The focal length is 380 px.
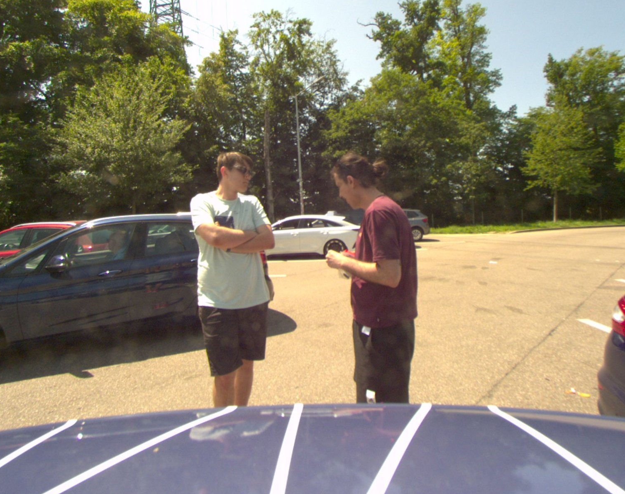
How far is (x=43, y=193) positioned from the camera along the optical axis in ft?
63.9

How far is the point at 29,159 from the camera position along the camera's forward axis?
1989 centimetres

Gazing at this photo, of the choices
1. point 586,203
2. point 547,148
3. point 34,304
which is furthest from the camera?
point 586,203

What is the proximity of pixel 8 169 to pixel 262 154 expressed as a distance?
608 inches

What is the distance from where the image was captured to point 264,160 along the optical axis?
2503 centimetres

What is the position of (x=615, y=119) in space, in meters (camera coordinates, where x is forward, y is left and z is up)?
(39.50, -31.33, 13.29)

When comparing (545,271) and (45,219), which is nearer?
(545,271)

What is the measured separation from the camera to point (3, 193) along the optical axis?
18712mm

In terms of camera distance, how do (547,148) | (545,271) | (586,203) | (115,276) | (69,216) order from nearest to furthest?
(115,276) → (545,271) → (69,216) → (547,148) → (586,203)

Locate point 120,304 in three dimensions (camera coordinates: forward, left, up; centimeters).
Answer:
(417, 213, -62)

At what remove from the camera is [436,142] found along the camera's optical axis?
26.6m

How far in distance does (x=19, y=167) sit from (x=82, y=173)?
21.0ft

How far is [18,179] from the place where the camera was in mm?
18931

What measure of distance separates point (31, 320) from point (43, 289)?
0.33 m

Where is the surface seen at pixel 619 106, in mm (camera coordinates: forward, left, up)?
(37075, -29910, 13755)

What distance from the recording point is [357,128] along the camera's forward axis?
25.5 metres

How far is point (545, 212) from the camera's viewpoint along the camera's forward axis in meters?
35.3

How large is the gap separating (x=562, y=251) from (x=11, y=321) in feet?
50.2

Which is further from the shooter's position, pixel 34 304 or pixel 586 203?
pixel 586 203

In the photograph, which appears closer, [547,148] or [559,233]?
[559,233]

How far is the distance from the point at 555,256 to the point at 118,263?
41.2 feet

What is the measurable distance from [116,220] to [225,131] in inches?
369

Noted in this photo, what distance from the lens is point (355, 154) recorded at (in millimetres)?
26820
